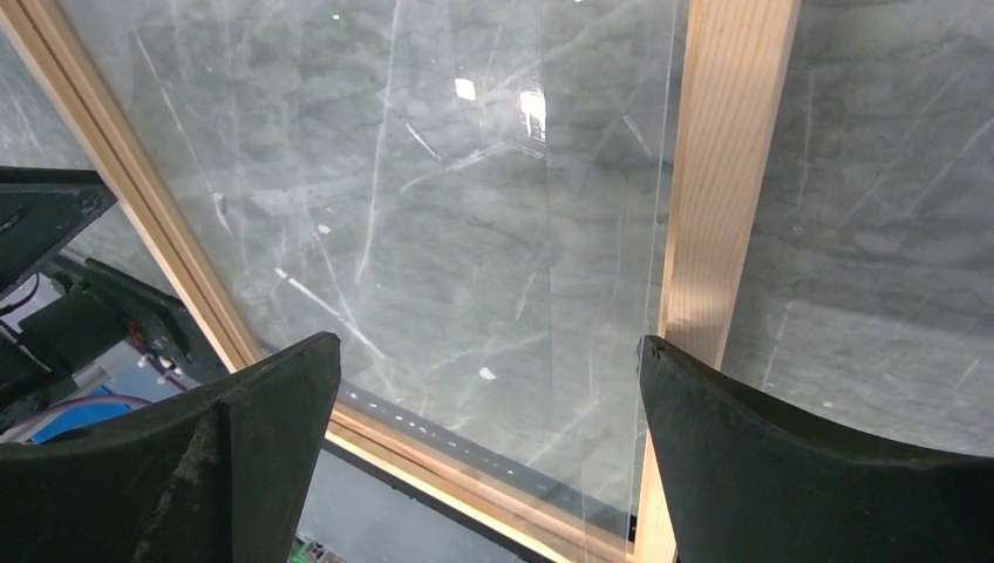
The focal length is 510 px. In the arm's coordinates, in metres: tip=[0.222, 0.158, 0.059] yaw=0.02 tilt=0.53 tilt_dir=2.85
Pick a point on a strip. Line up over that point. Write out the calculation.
Strip: at (740, 29)
Going straight down, the gripper lands at: (559, 251)
Gap right in the image ~ 0.042 m
Gap up in the image ~ 0.084 m
Image right, in the arm's axes = (cos(yaw), sin(yaw)) = (cos(0.02), sin(0.02)) = (1.000, 0.020)
Image up, in the arm's axes = (-sin(yaw), cos(yaw)) = (-0.020, 1.000)
Move = gap right * image right + gap up * image up = 0.042 * (1.000, 0.020) + 0.084 * (-0.020, 1.000) = (0.040, 0.085) m
Goal = tip + move = (0.222, 0.158) + (0.040, 0.085) = (0.262, 0.243) m
Distance to move = sqrt(0.040**2 + 0.085**2) = 0.094 m
Already lined up (within 0.02 m)? 0.094 >= 0.02, so no
